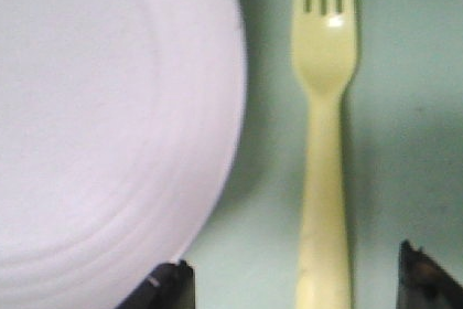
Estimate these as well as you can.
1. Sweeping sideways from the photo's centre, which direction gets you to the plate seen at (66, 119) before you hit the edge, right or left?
Left
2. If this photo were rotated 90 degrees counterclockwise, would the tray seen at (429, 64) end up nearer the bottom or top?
Top
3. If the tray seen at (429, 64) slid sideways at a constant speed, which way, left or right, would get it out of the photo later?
Left
